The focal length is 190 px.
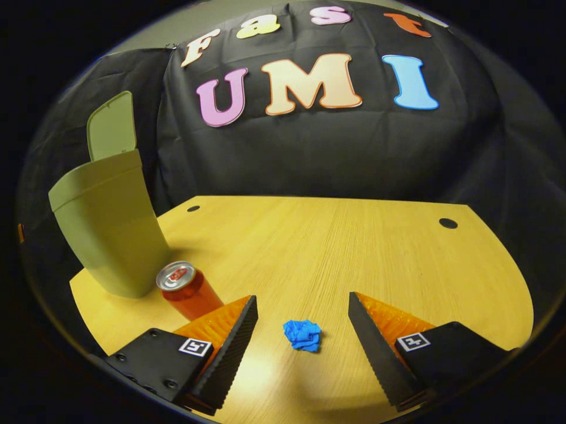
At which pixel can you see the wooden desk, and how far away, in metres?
[336,247], 0.343 metres

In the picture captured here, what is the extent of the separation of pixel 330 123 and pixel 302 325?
2.112ft

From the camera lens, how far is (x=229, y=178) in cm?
81.2

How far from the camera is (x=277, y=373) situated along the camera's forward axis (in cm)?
13.6

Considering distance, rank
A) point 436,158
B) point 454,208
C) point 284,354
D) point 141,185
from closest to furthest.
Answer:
point 284,354 < point 141,185 < point 454,208 < point 436,158

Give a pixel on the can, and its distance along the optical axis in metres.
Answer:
[188,290], 0.158 metres

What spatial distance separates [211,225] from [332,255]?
1.138 feet

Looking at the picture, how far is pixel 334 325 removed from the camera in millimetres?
189

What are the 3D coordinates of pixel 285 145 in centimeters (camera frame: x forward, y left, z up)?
(66.8, -0.7, 27.7)

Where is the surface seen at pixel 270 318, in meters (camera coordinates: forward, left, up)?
(0.216, 0.018, -0.155)

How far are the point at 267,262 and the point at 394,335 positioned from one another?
0.277 m

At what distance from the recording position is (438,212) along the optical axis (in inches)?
15.98

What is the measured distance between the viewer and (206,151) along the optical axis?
0.803 m

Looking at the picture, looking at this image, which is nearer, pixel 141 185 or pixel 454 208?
pixel 141 185

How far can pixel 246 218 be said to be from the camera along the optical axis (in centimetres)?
52.5

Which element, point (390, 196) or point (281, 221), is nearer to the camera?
point (281, 221)

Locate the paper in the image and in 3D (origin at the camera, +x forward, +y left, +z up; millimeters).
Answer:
[303,335], at (164, -19, -146)

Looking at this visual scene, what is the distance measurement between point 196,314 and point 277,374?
11.6 centimetres

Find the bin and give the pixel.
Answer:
(106,227)

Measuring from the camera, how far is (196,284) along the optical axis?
0.546ft

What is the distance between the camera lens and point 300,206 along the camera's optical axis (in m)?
0.552
